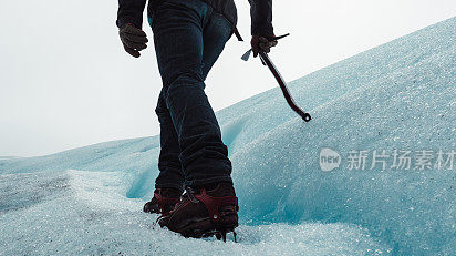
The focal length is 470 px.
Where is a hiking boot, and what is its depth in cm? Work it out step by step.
Position in the image: (205, 212)
Endpoints: (161, 225), (237, 201)
Span in pixels = √((237 − 161)² + (225 − 201)²) = 80 px
Actual span ≈ 27.7 cm
Depth = focal length × actual span / span in pixels = 470 × 27.7 / 80 = 162.7 cm
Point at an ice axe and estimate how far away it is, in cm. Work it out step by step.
Position in the image: (277, 77)
Endpoints: (237, 28), (308, 122)
Span in pixels = √((308 − 237)² + (122 − 28)²) = 118 px
Actual span ≈ 57.8 cm
Depth = focal length × actual span / span in pixels = 470 × 57.8 / 118 = 230.2 cm
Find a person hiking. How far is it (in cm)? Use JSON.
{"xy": [187, 48], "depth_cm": 183.5}
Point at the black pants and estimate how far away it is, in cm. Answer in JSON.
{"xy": [187, 94], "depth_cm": 176.0}
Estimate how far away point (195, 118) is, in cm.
171.8
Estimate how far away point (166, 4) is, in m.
1.905
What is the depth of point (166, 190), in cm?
221.4
